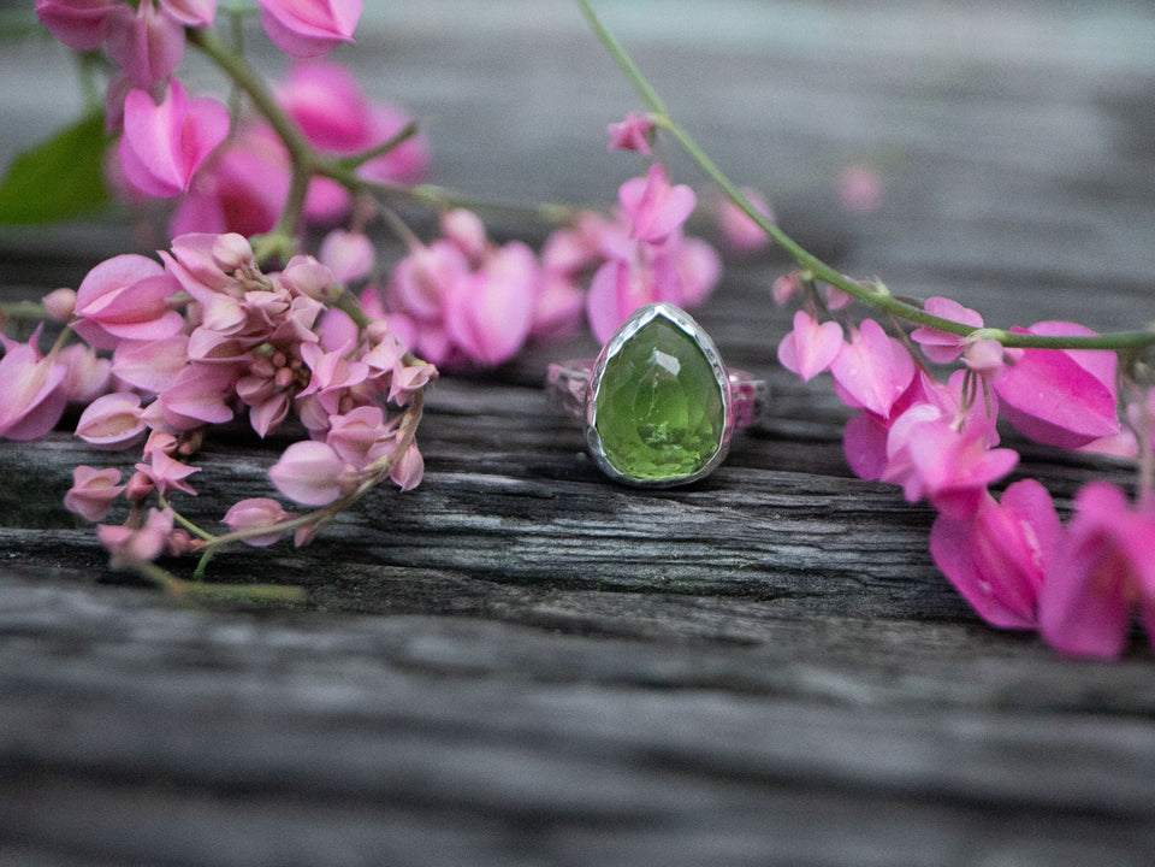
**Tell me how far into the scene the flower cluster at [218, 378] sits, measured from the camera. Measure in cm.**
about 11.1 centimeters

**How wide is the flower cluster at [218, 378], so I know how far to open the claw? Measure in cm.**
about 4.0 centimeters

**I need the width of the ring at [658, 401]. Measure in cm.**
about 2.2 centimeters

